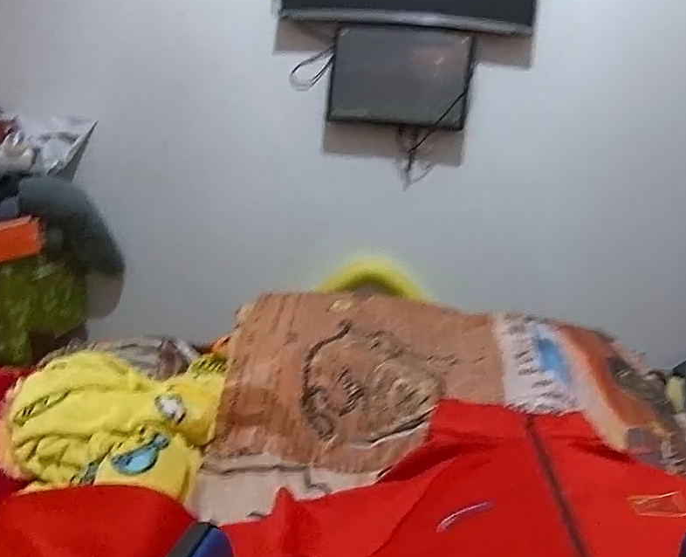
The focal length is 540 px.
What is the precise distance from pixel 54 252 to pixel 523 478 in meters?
1.535

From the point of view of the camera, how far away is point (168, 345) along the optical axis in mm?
1109

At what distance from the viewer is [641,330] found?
5.128 feet

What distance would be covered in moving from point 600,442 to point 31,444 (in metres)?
0.694

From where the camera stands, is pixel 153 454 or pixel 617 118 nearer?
pixel 153 454

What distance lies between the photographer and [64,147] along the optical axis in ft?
5.091

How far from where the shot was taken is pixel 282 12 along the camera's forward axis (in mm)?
1436

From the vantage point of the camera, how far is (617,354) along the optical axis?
35.06 inches

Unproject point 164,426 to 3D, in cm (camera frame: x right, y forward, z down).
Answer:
(-21.0, 57.5, 15.9)

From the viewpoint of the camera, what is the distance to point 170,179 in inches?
65.22

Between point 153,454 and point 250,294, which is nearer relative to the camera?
point 153,454

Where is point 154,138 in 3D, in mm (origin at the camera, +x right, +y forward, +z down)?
(-621, 1634, -467)

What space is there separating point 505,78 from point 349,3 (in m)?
0.505

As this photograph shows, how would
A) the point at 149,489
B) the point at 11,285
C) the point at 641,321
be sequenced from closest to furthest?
the point at 149,489
the point at 11,285
the point at 641,321

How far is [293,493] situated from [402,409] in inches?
8.08

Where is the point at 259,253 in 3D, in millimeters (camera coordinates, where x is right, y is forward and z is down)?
(-263, 1677, -83)

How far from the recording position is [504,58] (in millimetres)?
1444

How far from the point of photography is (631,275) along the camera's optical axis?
1.528m

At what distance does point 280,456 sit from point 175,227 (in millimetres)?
1190

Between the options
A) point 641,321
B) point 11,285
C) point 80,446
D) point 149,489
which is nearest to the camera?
point 149,489

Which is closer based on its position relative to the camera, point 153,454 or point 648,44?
point 153,454

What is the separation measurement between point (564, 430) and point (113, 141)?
162.7 cm

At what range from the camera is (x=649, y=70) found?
137.7 centimetres
